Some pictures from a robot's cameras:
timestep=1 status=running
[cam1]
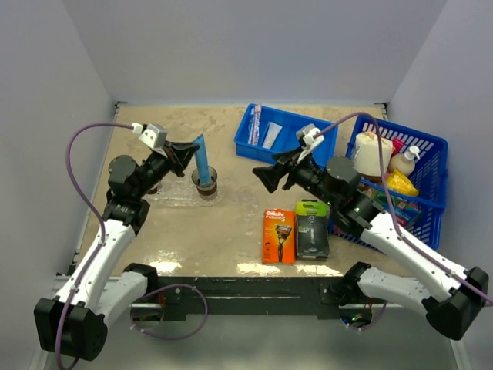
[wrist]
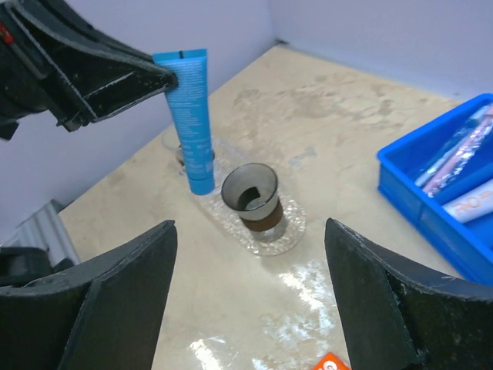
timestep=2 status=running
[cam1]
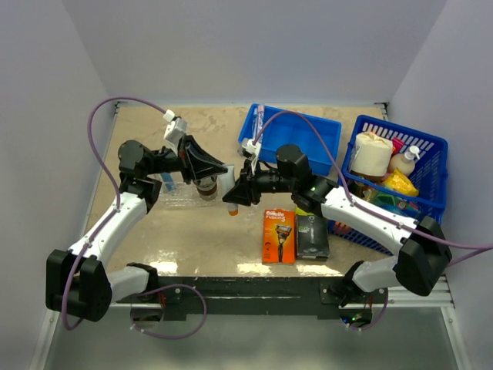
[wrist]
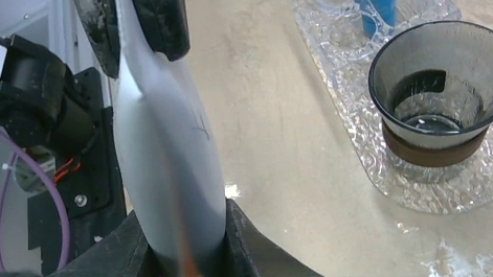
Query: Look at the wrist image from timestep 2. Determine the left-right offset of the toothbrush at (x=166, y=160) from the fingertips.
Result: 0.4 cm left
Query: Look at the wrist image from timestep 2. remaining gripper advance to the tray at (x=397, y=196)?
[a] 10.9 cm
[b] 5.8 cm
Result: a
